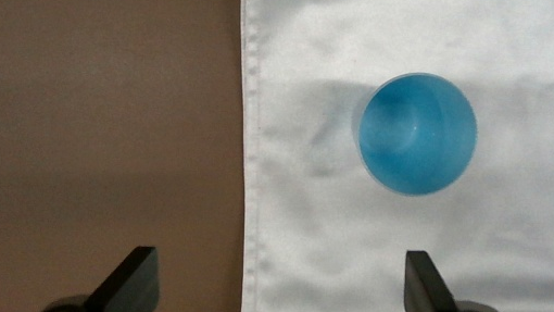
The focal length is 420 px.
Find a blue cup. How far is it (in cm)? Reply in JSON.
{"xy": [417, 127], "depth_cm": 33.9}
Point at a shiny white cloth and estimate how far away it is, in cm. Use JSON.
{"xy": [530, 13], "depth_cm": 34.4}
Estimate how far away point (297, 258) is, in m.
0.337
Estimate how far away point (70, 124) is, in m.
0.329
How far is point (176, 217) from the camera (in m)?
0.337
